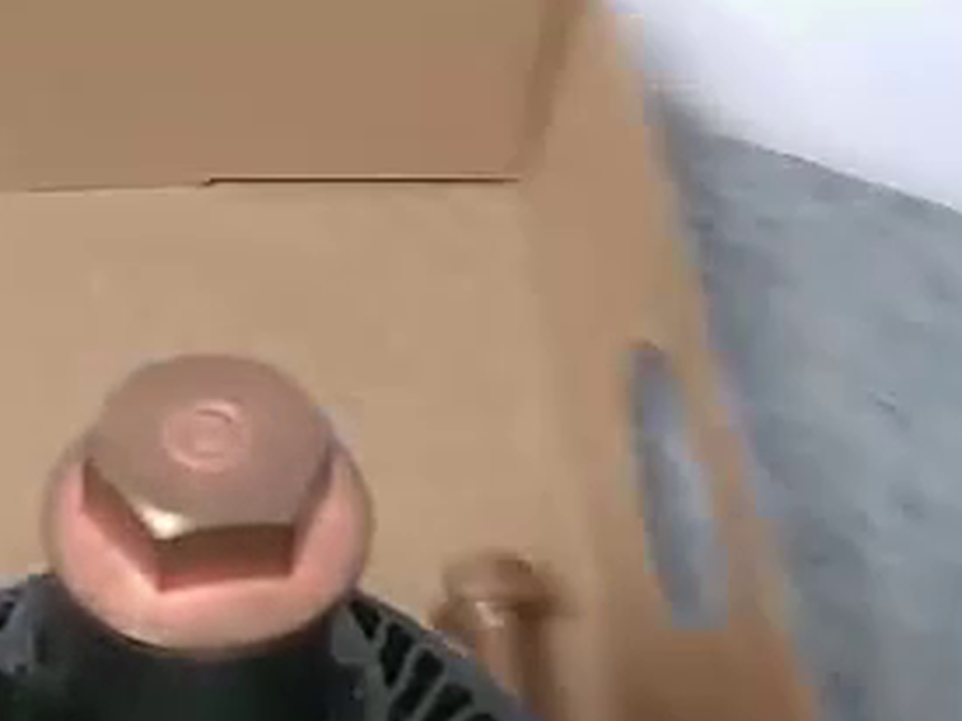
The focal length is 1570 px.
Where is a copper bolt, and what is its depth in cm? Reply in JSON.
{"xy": [498, 610], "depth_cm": 26.3}
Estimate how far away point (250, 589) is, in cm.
10.1
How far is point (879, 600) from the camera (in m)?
0.283
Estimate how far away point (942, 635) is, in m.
0.280
